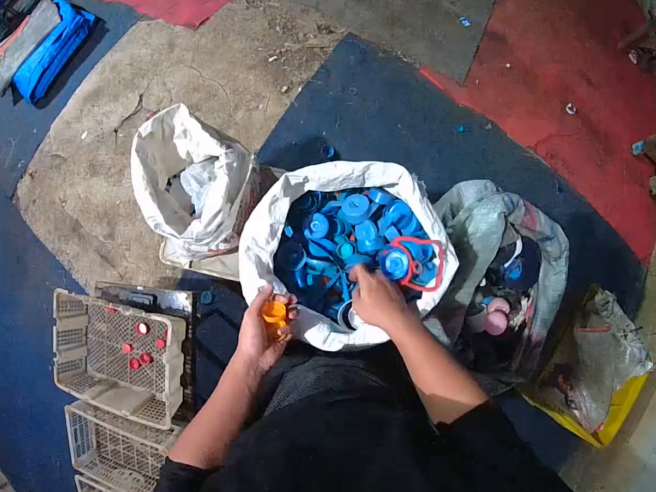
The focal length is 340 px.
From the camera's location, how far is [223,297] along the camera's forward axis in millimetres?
1411

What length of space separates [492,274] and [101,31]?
7.676 ft

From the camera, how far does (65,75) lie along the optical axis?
1356mm

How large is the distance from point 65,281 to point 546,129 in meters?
2.812

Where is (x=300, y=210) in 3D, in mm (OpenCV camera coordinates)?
(-53, -69, 640)

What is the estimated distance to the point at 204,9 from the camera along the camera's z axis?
148.0 centimetres

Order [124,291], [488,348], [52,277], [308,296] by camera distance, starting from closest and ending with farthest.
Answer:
[308,296] → [488,348] → [124,291] → [52,277]

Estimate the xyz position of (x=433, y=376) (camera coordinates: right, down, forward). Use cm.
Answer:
(15.5, 19.2, 44.7)

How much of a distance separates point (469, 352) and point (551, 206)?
1.100m

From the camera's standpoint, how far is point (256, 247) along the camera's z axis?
57.0cm

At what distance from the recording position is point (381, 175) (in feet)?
1.915

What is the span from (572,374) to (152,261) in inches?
70.24

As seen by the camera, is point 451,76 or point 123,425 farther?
point 451,76

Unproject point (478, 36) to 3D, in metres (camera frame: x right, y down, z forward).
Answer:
(0.956, -1.292, 1.629)

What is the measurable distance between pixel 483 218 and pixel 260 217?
504 millimetres

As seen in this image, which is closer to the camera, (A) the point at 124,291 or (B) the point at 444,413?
(B) the point at 444,413

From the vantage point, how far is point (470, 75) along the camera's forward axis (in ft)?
5.108

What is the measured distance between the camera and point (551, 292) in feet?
2.491

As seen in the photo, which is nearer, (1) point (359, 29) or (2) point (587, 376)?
(2) point (587, 376)

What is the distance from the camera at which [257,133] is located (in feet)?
4.750

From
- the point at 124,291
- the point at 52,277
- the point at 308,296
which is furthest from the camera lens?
the point at 52,277

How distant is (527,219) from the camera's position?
74.7 cm

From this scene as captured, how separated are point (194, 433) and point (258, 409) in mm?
111
